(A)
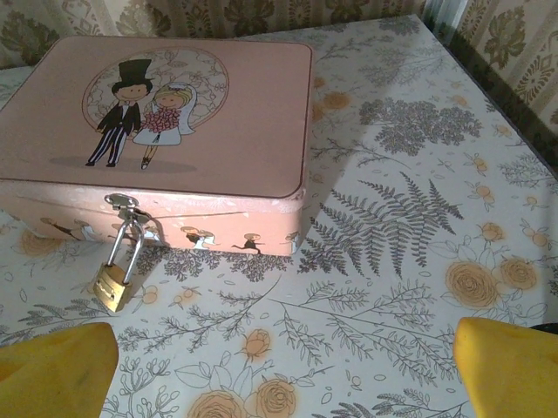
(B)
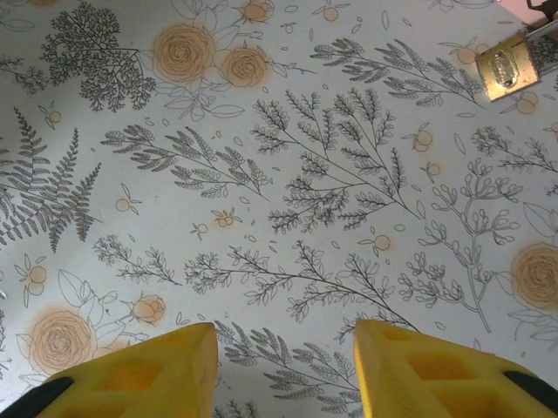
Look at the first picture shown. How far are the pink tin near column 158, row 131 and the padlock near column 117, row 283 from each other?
It comes to 11.5 cm.

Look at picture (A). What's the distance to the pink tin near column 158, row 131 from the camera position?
Close to 24.9 cm.

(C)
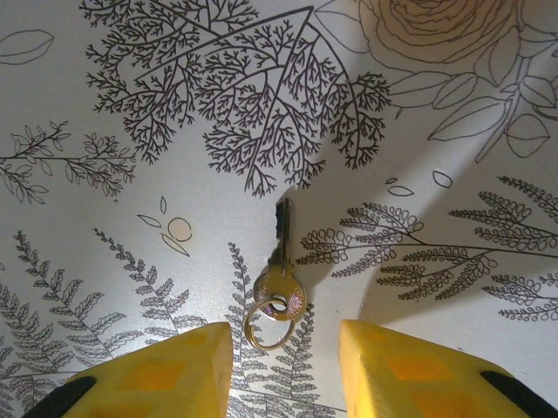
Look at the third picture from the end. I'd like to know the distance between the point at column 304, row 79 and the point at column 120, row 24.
About 30.9 cm, straight-line.

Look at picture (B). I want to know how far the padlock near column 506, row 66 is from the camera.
Depth: 19.3 cm.

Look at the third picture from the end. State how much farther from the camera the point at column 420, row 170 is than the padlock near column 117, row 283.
My estimate is 8.8 cm.

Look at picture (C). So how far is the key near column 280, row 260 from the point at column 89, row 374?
I'd say 5.1 cm.

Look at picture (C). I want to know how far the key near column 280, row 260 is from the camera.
About 9.5 cm.

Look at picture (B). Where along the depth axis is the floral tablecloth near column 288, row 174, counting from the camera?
The depth is 20.9 cm.

